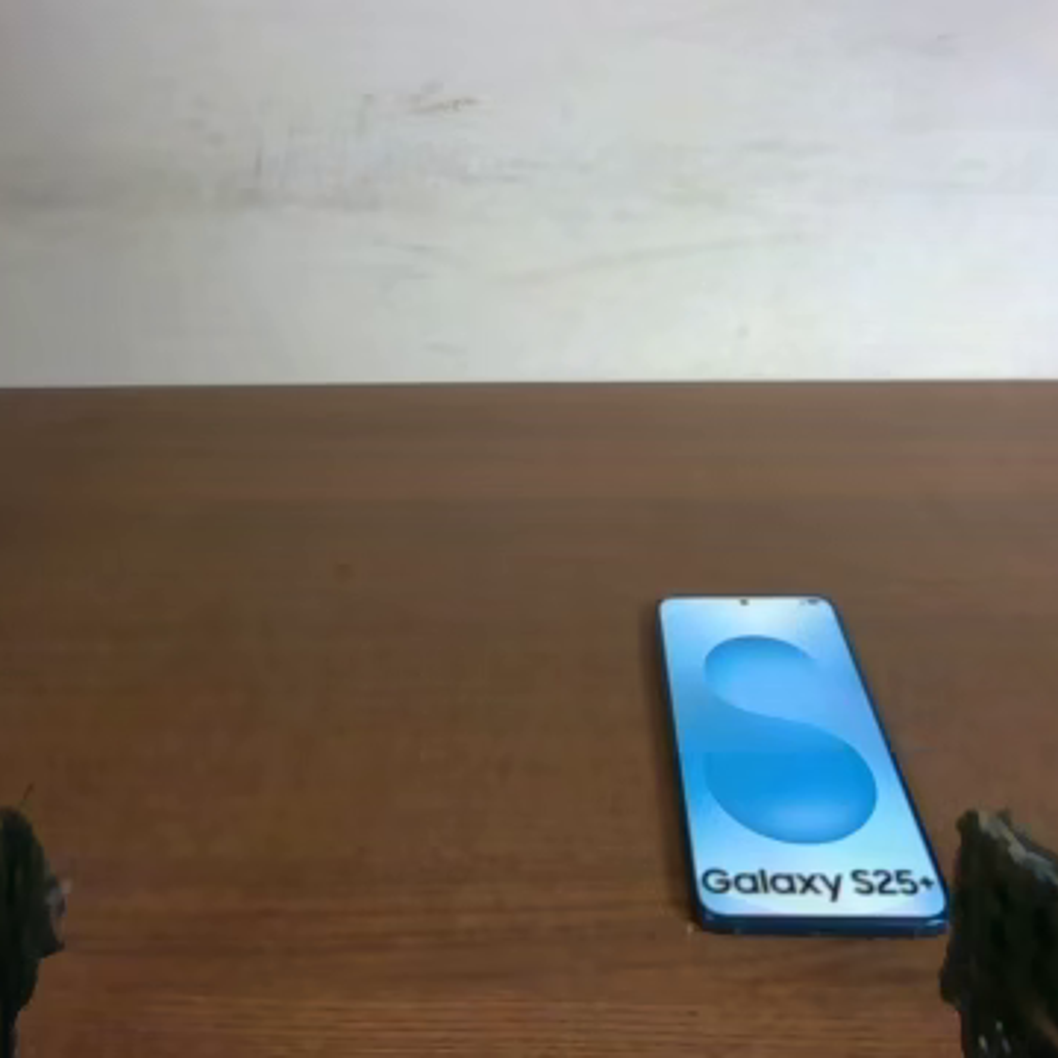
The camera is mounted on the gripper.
Would you mind estimating how wide the phone is?
1. 2.0 cm 2. 3.1 cm 3. 4.8 cm 4. 7.4 cm

4. 7.4 cm

